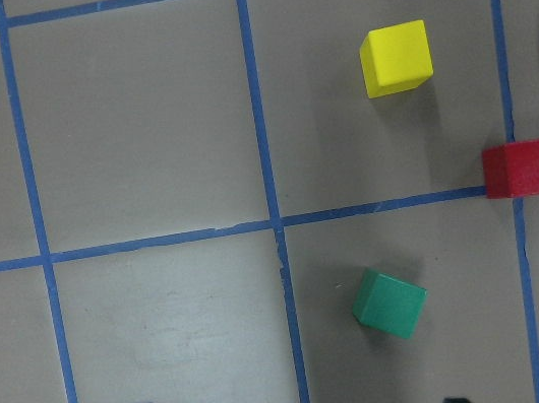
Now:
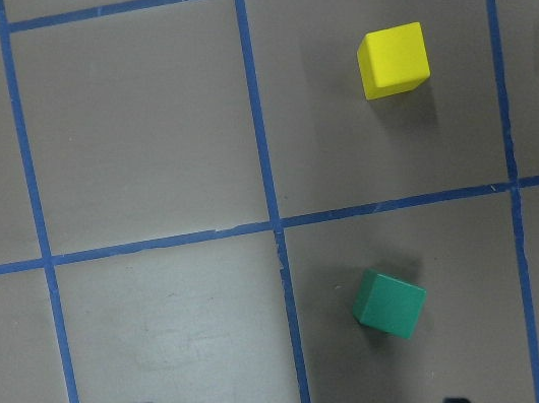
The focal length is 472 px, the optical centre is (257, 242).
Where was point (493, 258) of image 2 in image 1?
[494, 258]
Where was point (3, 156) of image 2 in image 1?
[1, 153]
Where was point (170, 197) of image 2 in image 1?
[169, 195]
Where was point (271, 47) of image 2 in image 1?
[272, 44]
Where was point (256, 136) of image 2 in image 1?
[257, 134]
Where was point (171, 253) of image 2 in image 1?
[170, 251]
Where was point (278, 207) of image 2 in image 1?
[278, 206]
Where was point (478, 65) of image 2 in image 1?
[481, 64]
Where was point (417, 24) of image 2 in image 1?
[420, 22]
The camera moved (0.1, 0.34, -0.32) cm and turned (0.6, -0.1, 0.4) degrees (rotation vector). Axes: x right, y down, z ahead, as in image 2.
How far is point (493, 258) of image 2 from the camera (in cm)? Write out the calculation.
In image 1: (494, 258)
Lens distortion: small
Without the rotation = (494, 258) rotated by (-0.6, 0.1, -0.4) degrees = (495, 261)
Shift in y = 261 - 258 = 3 px, too small to triangulate
Depth by eye ≈ 47.7 cm
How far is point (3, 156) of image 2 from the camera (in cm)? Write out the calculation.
In image 1: (1, 153)
Lens distortion: small
Without the rotation = (1, 153) rotated by (-0.6, 0.1, -0.4) degrees = (2, 160)
Shift in y = 160 - 156 = 4 px, too small to triangulate
Depth by eye ≈ 47.9 cm
